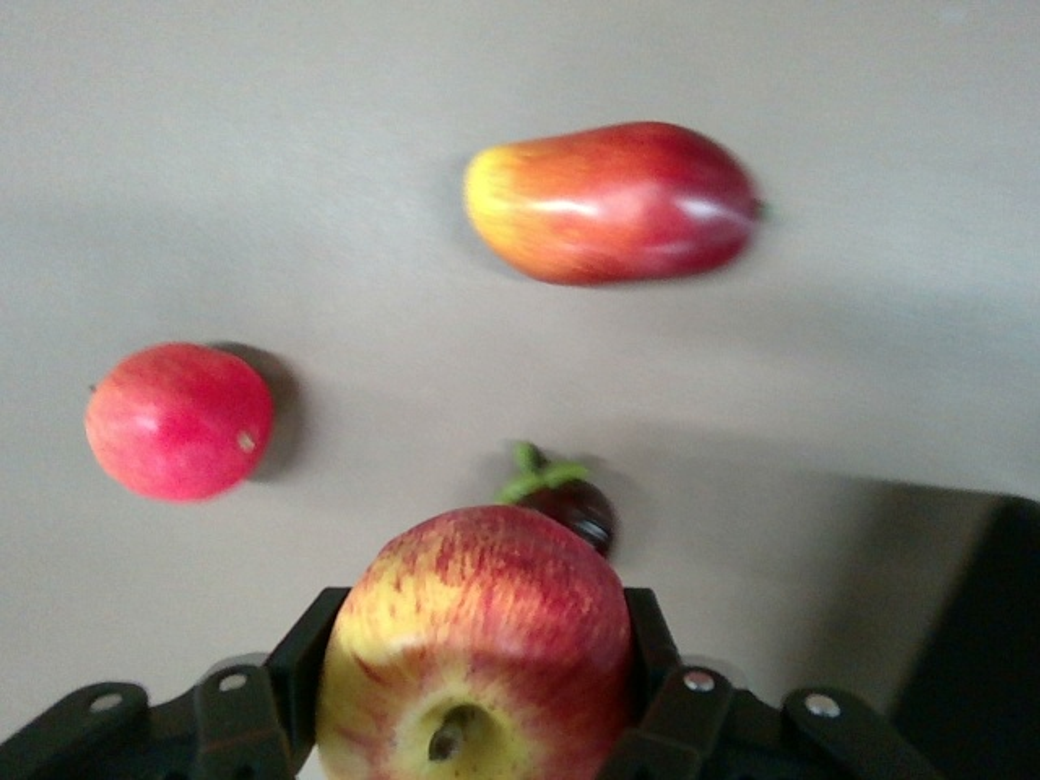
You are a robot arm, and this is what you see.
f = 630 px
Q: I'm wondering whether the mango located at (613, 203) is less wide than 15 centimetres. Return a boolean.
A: true
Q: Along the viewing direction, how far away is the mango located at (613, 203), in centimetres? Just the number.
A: 24.1
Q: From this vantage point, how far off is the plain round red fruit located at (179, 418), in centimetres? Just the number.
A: 27.4
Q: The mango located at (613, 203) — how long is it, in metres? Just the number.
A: 0.118
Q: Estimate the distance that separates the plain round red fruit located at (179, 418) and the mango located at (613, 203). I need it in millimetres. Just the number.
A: 206
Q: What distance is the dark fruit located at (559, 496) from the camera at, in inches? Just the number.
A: 11.2
